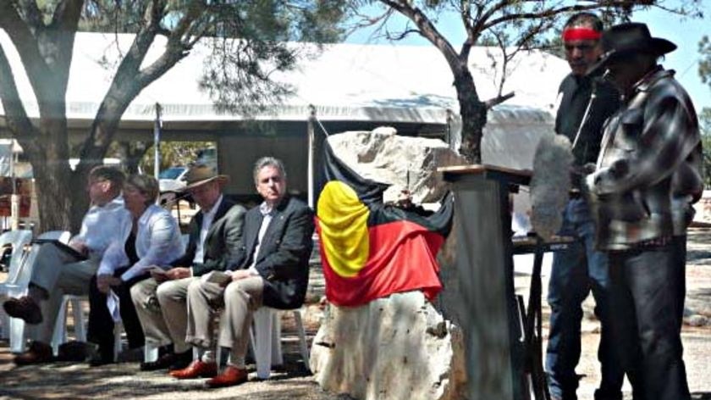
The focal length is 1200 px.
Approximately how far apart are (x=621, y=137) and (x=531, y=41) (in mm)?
14998

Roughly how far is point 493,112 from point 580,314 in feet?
48.1

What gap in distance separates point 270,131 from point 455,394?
1344cm

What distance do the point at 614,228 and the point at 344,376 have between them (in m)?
2.53

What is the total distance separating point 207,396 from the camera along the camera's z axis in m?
6.74

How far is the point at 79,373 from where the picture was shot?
25.4 ft

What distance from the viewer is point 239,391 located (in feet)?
22.5

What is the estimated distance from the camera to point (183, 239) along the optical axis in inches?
330

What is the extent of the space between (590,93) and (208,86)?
31.7ft

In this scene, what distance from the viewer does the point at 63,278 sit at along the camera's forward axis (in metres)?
8.41

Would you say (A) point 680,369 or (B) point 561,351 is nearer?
(A) point 680,369

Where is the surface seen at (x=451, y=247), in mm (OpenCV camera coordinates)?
(541, 265, 6746)

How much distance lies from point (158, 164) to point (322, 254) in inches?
522

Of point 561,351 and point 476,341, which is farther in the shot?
point 561,351

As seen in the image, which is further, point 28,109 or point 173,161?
point 173,161

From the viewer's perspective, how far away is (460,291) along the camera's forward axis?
16.4ft

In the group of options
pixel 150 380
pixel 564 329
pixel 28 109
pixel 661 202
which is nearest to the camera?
pixel 661 202

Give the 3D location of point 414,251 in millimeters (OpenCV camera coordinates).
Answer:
(302, 263, 6156)

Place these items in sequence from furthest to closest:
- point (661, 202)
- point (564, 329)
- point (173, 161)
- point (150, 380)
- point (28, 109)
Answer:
point (173, 161), point (28, 109), point (150, 380), point (564, 329), point (661, 202)

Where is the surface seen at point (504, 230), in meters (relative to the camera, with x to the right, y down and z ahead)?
(0.57, 0.12, 4.55)

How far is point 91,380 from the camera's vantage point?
7.44 m

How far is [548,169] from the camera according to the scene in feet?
15.1

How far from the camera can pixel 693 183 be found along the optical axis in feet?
14.8
